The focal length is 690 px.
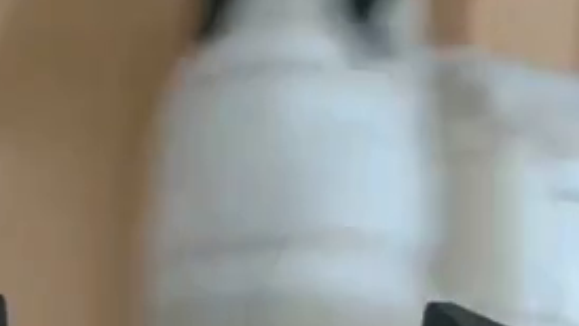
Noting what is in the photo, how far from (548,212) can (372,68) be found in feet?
0.262

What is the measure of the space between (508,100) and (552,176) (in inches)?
1.08

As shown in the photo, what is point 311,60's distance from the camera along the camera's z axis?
17.8 centimetres

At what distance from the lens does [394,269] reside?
0.175 meters

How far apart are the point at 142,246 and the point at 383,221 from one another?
0.062m

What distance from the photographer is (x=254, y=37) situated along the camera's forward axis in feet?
0.577

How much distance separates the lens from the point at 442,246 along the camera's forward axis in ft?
0.673

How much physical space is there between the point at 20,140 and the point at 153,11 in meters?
0.058

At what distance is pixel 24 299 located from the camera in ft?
0.536

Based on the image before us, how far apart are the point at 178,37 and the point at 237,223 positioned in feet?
0.226

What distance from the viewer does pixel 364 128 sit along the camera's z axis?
181mm

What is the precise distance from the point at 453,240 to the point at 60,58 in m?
0.124

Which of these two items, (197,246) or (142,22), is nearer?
(197,246)

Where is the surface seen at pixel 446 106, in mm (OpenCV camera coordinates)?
(47, -17, 227)

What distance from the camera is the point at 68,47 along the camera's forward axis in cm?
19.2

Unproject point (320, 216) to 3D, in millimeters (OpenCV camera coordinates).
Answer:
(7, 13, 169)

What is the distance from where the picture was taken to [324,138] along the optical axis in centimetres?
17.5

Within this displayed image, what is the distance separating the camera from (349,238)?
0.170 m

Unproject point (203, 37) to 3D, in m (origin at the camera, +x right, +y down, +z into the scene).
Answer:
(-0.023, -0.033, 0.180)
